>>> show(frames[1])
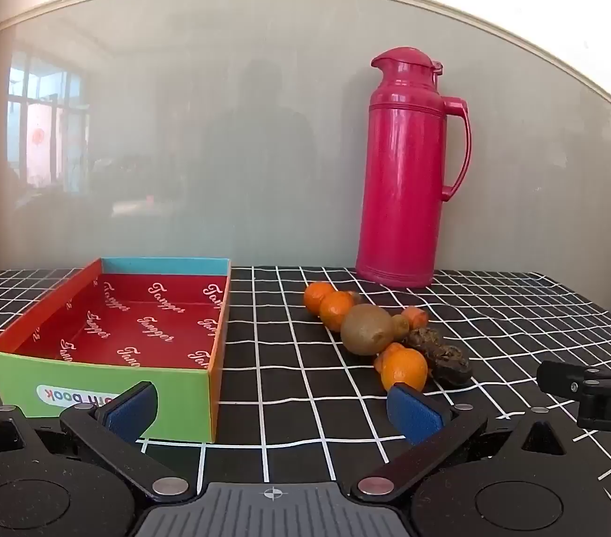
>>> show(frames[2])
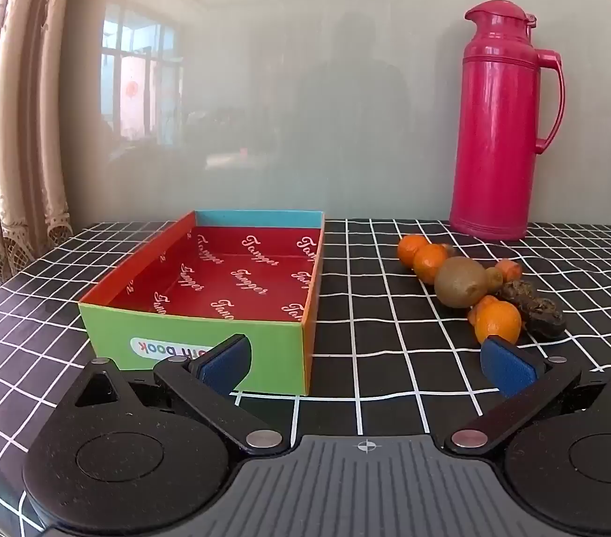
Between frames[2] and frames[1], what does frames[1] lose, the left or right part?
left
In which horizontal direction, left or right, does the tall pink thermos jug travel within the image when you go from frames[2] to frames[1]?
left
